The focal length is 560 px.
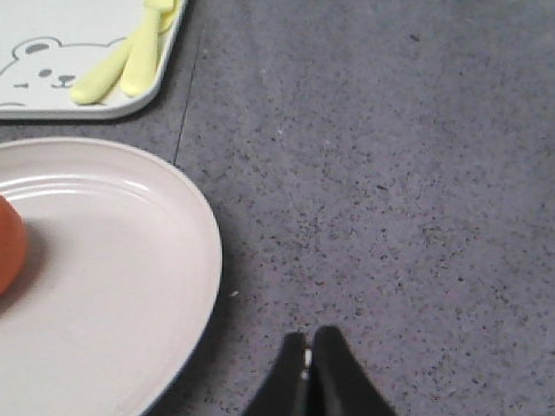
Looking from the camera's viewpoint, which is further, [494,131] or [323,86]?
[323,86]

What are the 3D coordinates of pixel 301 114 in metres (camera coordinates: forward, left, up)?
(0.376, -0.016, 0.062)

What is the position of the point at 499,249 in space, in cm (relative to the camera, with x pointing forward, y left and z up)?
(28.8, -11.6, -2.1)

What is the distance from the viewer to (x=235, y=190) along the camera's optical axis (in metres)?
0.328

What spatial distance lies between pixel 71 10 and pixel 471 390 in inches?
16.75

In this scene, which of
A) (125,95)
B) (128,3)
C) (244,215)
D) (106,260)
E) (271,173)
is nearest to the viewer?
(106,260)

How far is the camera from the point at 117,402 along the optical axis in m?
0.238

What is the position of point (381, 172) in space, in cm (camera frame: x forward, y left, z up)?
(33.3, -6.2, 2.1)

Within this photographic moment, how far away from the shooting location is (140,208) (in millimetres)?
311

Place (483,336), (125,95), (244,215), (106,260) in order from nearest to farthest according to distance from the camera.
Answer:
(483,336), (106,260), (244,215), (125,95)

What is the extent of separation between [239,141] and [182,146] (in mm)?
36

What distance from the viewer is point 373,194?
321 millimetres

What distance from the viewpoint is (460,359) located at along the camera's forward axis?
24.5 cm

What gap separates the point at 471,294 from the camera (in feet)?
0.882

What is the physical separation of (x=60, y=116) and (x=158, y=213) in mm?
118

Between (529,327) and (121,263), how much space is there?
201 millimetres

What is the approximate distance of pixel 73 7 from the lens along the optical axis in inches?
19.09

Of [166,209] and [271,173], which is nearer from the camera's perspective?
[166,209]

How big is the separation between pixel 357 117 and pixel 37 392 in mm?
243

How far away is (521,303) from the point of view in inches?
10.38

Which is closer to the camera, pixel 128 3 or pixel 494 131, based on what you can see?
pixel 494 131

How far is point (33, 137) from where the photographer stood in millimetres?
373

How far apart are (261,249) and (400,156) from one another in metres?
0.109
